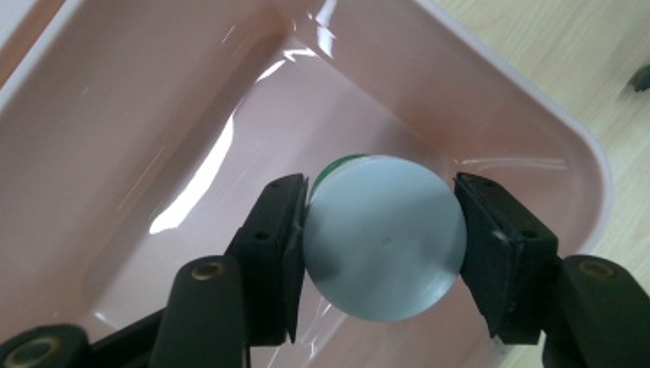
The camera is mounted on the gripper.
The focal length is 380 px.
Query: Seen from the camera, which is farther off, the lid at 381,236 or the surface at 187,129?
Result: surface at 187,129
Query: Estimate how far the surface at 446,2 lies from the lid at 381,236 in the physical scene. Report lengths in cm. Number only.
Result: 18.9
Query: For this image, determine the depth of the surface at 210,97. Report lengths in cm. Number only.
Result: 22.3
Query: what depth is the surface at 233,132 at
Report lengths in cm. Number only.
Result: 22.5
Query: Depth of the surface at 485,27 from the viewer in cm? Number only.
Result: 22.5
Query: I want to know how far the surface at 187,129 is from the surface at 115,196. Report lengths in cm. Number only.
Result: 5.5
